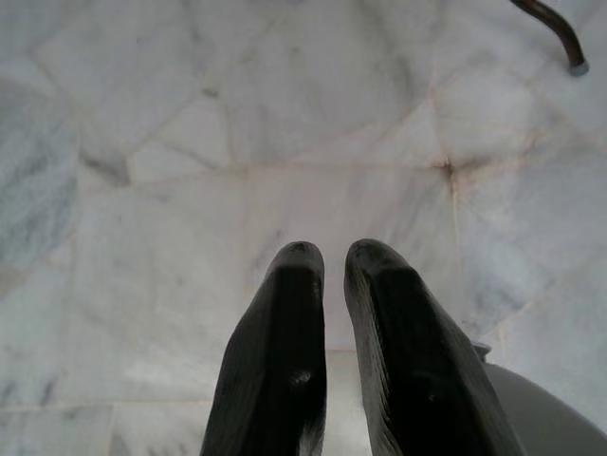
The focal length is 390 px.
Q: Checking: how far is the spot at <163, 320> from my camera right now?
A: Depth: 68.9 cm.
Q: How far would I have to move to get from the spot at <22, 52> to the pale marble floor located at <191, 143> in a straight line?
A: I get 44.4 cm.
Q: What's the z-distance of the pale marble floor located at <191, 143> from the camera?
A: Roughly 76.4 cm from the viewpoint.
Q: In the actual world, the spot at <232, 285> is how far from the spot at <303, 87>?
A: I'd say 41.0 cm.
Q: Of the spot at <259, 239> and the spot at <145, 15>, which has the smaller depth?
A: The spot at <259, 239> is closer.
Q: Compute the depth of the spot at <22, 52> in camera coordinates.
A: Close to 83.2 cm.
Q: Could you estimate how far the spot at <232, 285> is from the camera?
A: I'd say 69.0 cm.
